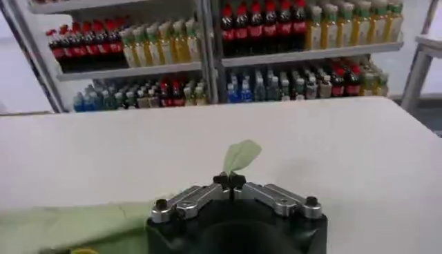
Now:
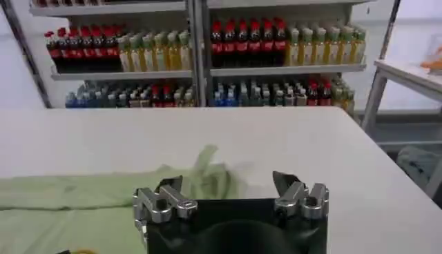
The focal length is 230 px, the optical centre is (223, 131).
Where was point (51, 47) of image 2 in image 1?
[54, 46]
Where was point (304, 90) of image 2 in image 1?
[328, 77]
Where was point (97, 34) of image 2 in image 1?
[99, 29]
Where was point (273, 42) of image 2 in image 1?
[291, 24]
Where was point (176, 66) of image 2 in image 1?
[184, 58]
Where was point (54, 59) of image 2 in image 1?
[58, 59]
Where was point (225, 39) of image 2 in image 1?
[237, 24]
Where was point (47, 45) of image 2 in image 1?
[50, 45]
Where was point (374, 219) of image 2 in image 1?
out of view
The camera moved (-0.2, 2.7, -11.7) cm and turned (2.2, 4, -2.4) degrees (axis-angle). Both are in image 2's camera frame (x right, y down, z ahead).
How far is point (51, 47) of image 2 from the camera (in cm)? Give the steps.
Same point in image 1: (54, 46)
Lens distortion: small
Without the rotation = (54, 46) rotated by (-2.2, -4, 2.4) degrees = (34, 44)
Parallax in x = 34 - 51 = -17 px
Pixels from centre = 34 - 223 = -189 px
Depth = (focal length * move right - pixels from centre * move ahead) / parallax = (230 * (-0.2) - (-189) * (-11.7)) / (-17) = (-46 - 2211.3) / (-17) = -2257.3 / (-17) = 132.8 cm
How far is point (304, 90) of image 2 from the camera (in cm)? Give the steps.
Same point in image 1: (328, 77)
Lens distortion: small
Without the rotation = (328, 77) rotated by (-2.2, -4, 2.4) degrees = (310, 92)
Parallax in x = 310 - 304 = 6 px, too small to triangulate
Depth by eye ≈ 138.1 cm
